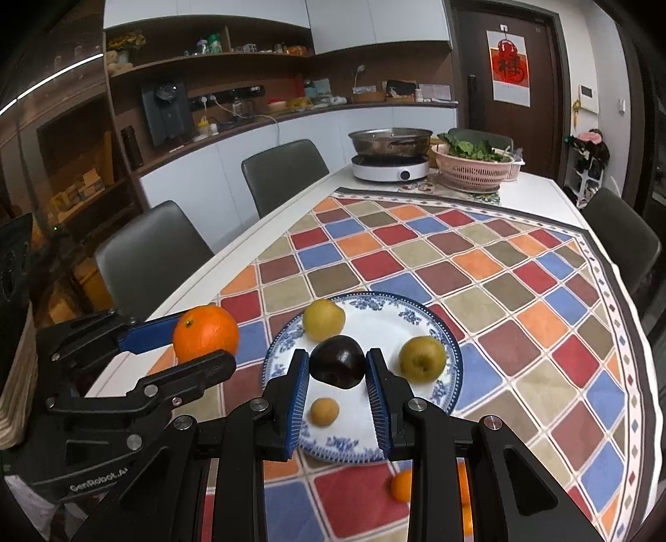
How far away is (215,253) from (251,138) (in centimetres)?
58.7

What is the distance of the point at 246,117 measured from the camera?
1224mm

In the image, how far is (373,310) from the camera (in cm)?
32.4

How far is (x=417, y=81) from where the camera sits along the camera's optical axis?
4.666 feet

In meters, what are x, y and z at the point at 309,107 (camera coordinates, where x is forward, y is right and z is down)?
(1.575, -0.208, -1.343)

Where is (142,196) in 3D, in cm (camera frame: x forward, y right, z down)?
(70.6, -72.0, -33.8)

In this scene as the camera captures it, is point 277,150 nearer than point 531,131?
Yes

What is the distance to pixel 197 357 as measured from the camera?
120mm

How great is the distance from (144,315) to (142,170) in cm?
51.3

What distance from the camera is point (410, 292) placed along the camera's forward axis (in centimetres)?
34.9

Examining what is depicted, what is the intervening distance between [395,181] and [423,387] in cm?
58.6

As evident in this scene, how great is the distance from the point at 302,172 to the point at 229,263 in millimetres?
572

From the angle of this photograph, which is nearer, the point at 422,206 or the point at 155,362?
the point at 155,362

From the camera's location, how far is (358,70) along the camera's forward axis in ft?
5.013

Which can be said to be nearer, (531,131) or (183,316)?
(183,316)

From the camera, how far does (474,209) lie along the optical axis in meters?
0.521

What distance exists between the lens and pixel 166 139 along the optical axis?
0.941 m

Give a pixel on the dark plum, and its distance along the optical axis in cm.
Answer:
(338, 362), 11.1 cm
